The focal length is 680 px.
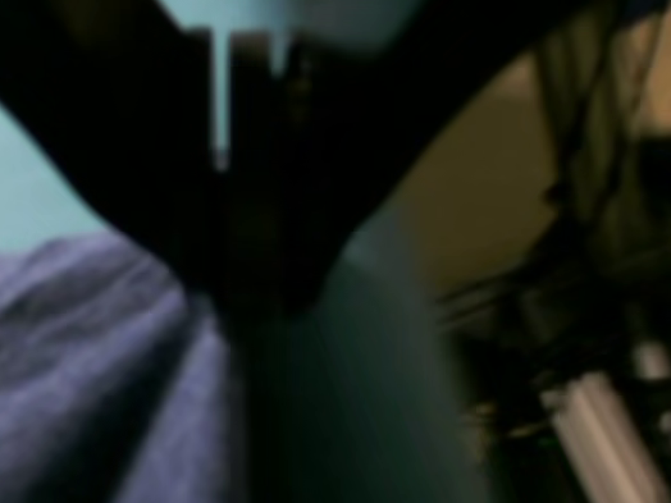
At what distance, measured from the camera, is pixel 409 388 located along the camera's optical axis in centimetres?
13.3

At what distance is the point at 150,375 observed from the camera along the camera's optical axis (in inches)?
4.88

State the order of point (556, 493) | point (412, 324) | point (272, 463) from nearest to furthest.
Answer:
point (272, 463)
point (412, 324)
point (556, 493)

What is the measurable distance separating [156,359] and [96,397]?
0.013m

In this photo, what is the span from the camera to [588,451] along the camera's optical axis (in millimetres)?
748

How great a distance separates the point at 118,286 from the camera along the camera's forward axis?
0.142m

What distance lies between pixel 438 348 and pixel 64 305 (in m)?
0.080

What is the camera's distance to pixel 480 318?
872mm

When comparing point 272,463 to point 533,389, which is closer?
point 272,463

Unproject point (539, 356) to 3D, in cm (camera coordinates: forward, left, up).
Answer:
(82.0, -22.5, -11.5)

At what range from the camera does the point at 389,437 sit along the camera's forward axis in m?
0.124

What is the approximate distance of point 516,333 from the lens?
2.774 ft

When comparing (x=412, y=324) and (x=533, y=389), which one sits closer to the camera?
(x=412, y=324)

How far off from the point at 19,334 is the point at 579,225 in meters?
0.736

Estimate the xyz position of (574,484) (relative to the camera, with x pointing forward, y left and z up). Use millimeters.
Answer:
(733, -227, -224)

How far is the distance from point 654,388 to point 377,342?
28.16 inches

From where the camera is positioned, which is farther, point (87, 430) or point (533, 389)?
point (533, 389)

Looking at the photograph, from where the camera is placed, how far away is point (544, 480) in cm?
74.3

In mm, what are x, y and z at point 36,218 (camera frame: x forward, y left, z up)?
(175, 81, 9)

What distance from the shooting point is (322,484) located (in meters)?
0.115

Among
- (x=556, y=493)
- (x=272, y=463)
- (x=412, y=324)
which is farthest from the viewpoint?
(x=556, y=493)
